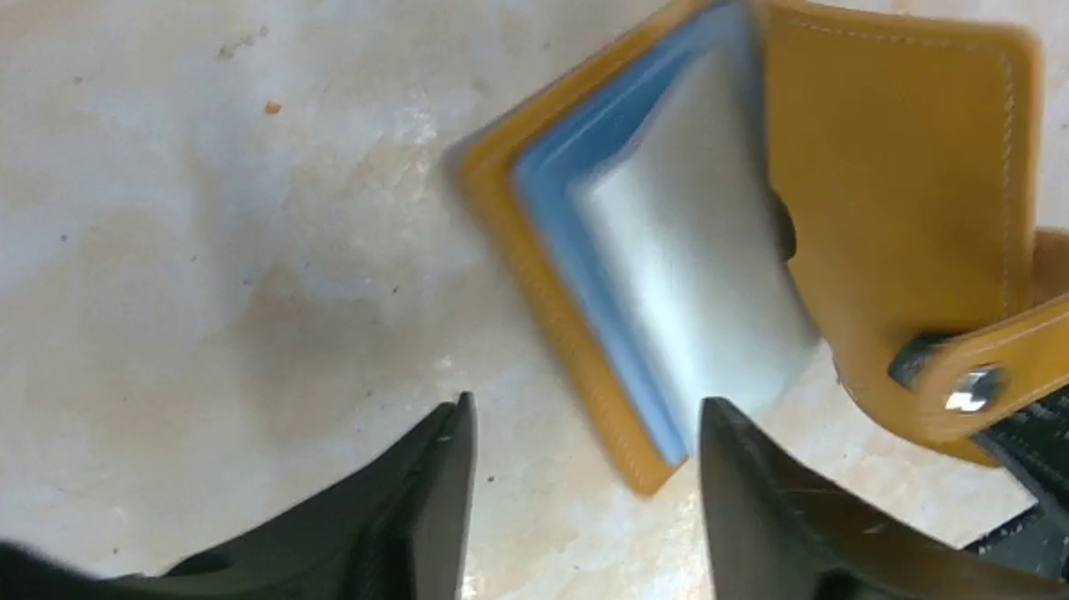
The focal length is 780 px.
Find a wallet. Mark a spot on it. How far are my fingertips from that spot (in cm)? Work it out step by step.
Where the fingertips would meet: at (584, 419), depth ≈ 14.9 cm
Wallet: at (749, 195), depth ≈ 20.3 cm
Forward = object depth - fingertip depth = 20.3 - 14.9 = 5.4 cm
Right of the fingertips ≈ 4.3 cm
Down from the fingertips ≈ -5.1 cm
Straight-line distance = sqrt(forward^2 + right^2 + down^2) = sqrt(5.4^2 + 4.3^2 + (-5.1)^2) = 8.6 cm
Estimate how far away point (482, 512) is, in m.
0.181
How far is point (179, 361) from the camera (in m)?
0.136
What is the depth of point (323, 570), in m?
0.070
